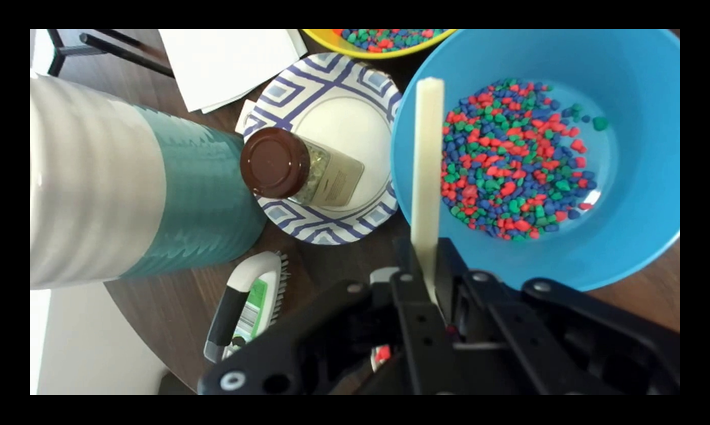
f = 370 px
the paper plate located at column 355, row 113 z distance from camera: 32.4 centimeters.
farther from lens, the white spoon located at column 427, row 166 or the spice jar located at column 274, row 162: The spice jar.
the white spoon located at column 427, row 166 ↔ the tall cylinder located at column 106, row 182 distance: 17.5 centimeters.
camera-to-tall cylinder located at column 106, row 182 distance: 20.5 centimeters.
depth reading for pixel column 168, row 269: 29.5 centimeters.
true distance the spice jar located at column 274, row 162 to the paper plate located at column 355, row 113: 12.0 centimeters.
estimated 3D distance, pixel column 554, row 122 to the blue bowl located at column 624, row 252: 10.4 centimeters.
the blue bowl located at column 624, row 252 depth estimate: 21.9 centimeters.
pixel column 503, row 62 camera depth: 26.4 centimeters.
